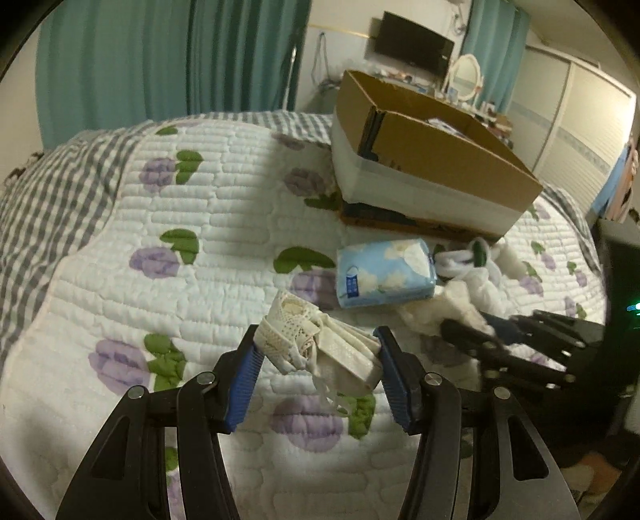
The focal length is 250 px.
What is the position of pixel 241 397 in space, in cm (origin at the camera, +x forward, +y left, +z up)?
(7.3, 2.6, -4.5)

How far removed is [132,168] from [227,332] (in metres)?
0.189

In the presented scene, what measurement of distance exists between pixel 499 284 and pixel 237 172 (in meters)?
0.267

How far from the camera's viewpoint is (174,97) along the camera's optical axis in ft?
3.691

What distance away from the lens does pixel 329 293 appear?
177 mm

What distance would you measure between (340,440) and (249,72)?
204.9cm

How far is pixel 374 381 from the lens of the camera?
0.279 feet

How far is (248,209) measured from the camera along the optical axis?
0.640 ft

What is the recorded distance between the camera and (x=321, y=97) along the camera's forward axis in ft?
5.099

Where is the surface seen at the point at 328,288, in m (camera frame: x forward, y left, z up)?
(0.179, -0.008, -0.016)

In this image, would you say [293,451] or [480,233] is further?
[480,233]

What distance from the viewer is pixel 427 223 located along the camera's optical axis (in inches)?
7.99

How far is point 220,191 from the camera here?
0.197 metres

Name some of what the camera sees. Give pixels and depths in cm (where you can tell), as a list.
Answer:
- white quilt (208,224): 17.9 cm
- box (420,160): 14.9 cm
- grey checked blanket (36,200)
- bundled cream mesh cloth (316,346)

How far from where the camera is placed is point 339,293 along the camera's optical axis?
0.164 meters

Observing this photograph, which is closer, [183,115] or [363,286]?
[363,286]

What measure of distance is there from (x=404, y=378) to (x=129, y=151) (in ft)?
0.955

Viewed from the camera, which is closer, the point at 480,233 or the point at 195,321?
the point at 195,321
